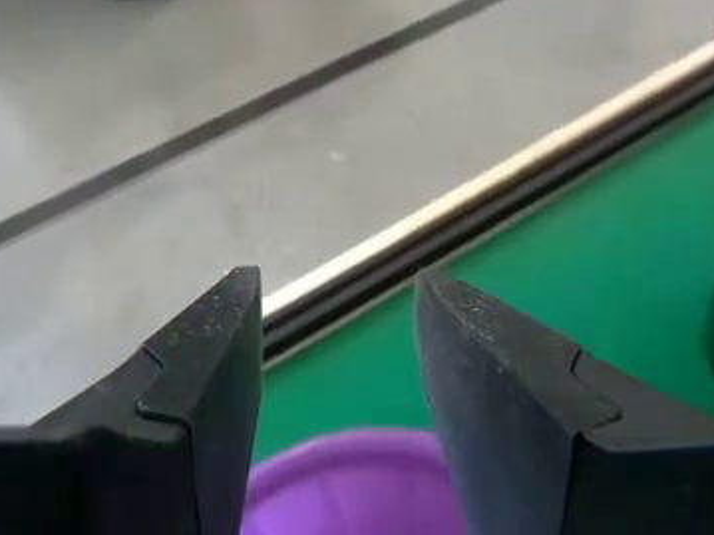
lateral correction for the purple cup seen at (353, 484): 1.7 cm right.
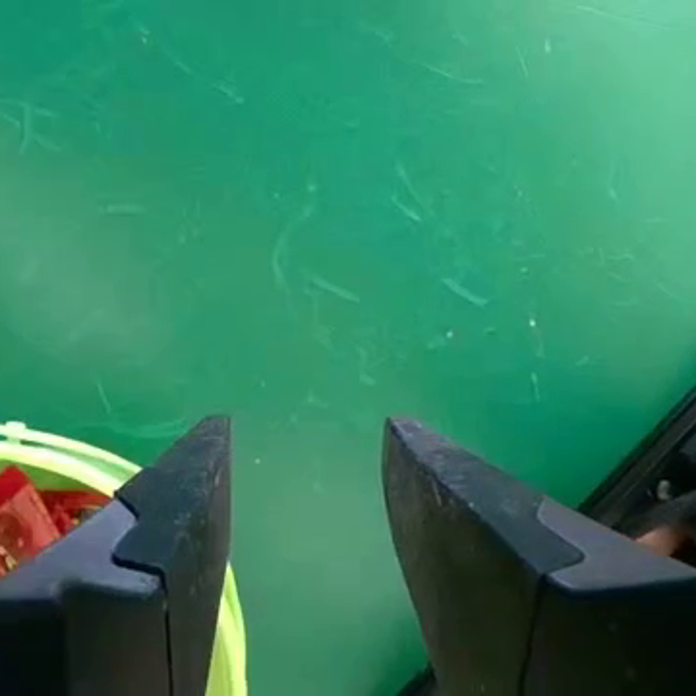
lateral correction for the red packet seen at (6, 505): 10.8 cm left.
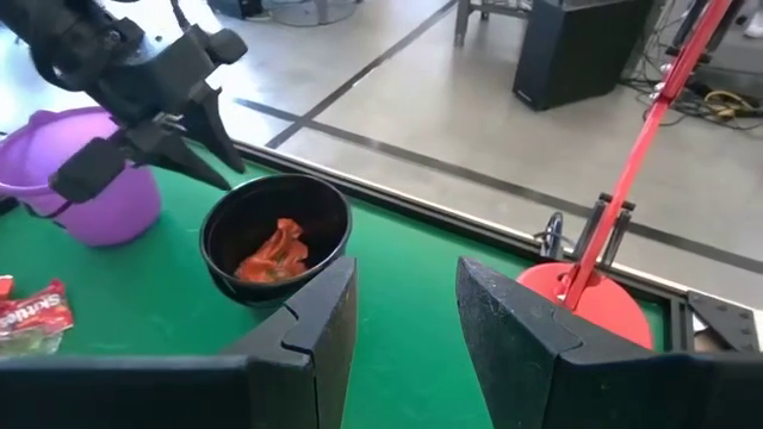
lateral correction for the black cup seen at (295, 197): 10.7 cm left.
